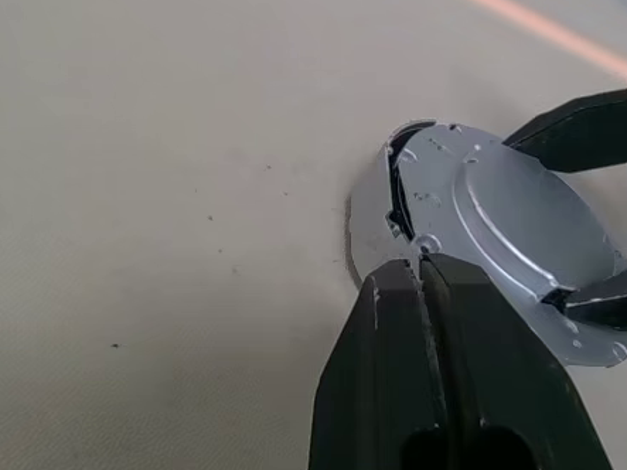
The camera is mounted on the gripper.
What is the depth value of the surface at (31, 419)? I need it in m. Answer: Somewhere near 0.117 m.
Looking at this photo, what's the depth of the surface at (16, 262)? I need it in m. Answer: Close to 0.134 m.
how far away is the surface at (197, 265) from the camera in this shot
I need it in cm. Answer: It's 15.3 cm away.
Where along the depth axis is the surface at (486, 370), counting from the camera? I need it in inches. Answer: Estimated at 2.6 in.
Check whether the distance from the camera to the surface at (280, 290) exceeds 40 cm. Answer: nope
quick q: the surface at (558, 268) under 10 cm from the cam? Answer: nope
